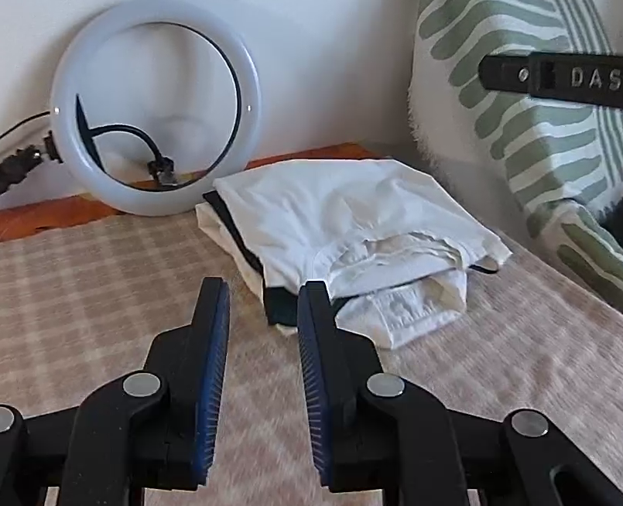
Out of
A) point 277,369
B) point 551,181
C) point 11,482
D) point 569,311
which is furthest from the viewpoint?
point 551,181

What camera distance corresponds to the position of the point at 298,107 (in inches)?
27.33

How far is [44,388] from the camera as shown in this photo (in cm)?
32.9

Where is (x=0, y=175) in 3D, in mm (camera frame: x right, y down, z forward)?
(-329, -73, 425)

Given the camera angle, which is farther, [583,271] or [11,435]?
[583,271]

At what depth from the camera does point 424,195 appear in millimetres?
544

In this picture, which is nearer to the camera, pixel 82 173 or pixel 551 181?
pixel 82 173

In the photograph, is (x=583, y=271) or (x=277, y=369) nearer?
(x=277, y=369)

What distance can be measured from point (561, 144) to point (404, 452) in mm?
707

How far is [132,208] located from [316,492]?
369 millimetres

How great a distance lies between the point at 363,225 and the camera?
48.1 centimetres

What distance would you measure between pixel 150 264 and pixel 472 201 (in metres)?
0.500

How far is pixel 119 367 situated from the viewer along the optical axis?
364mm

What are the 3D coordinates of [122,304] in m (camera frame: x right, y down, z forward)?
(-0.174, 0.052, 0.420)

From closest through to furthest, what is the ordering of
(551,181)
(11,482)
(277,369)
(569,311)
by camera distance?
(11,482), (277,369), (569,311), (551,181)

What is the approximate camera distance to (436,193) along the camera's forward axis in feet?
1.818

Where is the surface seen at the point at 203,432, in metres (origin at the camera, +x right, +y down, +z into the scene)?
(-0.017, 0.031, 0.075)

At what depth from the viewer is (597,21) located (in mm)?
865

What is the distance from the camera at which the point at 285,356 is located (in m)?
0.409

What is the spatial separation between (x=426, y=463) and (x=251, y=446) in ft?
0.973

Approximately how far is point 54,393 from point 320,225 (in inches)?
11.25

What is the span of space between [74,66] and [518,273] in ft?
1.844

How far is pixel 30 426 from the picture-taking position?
0.231 ft
